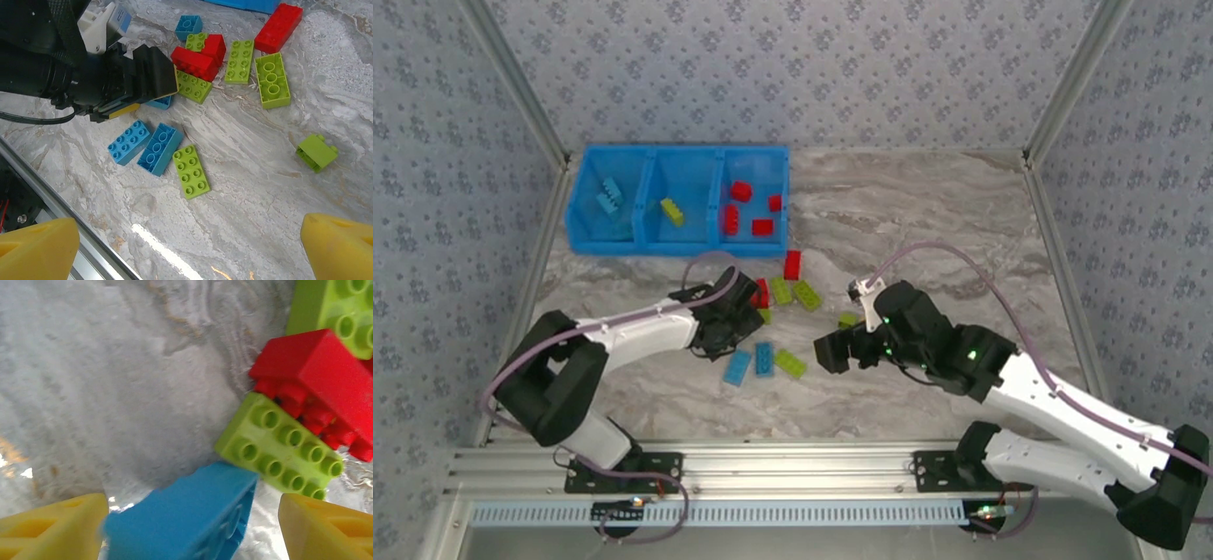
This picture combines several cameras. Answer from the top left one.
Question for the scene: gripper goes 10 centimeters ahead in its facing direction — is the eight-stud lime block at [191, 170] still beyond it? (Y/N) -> Y
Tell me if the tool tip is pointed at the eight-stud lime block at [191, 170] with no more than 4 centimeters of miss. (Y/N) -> N
